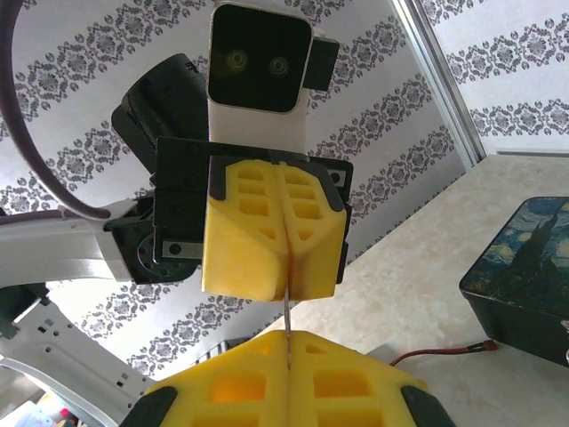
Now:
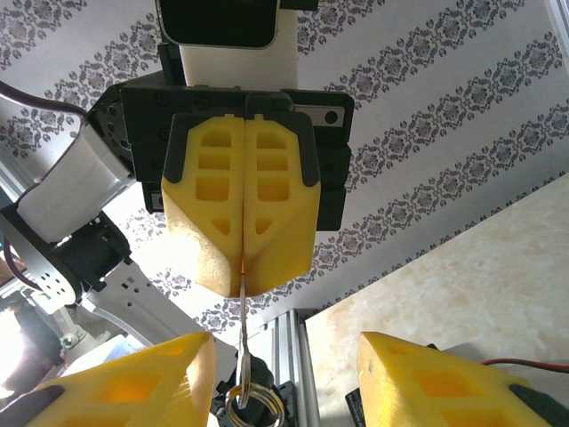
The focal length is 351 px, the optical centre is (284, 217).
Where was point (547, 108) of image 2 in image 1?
[426, 134]
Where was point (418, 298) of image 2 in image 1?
[339, 311]
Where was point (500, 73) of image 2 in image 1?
[385, 106]
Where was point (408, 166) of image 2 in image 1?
hidden
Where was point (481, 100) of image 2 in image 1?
[374, 129]
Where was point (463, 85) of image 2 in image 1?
[358, 117]
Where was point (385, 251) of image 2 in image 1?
hidden
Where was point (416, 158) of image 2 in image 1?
hidden
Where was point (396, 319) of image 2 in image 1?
[321, 334]
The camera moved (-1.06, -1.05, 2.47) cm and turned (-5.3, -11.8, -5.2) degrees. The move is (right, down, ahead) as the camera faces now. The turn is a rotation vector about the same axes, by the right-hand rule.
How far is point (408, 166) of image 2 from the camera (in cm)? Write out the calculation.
Match in image 1: hidden, so can't triangulate
Estimated depth ≈ 70.7 cm
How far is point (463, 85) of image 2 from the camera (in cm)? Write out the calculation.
Match in image 1: (358, 117)
Lens distortion: small
With the camera's turn undone = (358, 117) rotated by (5.3, 11.8, 5.2) degrees = (454, 83)
Parallax in x = 454 - 463 = -9 px, too small to triangulate
Estimated depth ≈ 66.2 cm
